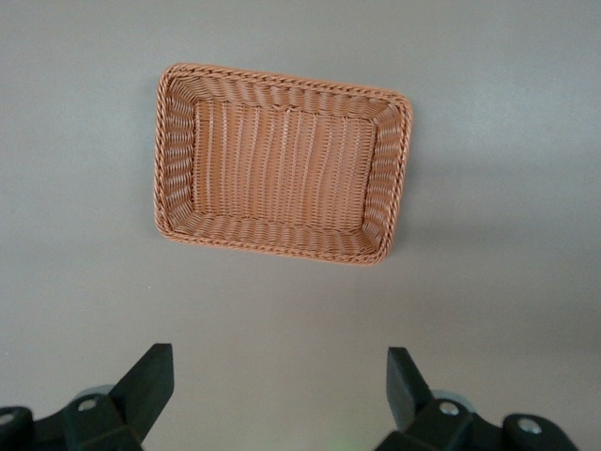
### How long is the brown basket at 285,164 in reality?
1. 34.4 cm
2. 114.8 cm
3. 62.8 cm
1

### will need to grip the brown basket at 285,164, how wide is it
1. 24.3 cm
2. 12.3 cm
1

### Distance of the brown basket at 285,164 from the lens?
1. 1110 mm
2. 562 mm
2

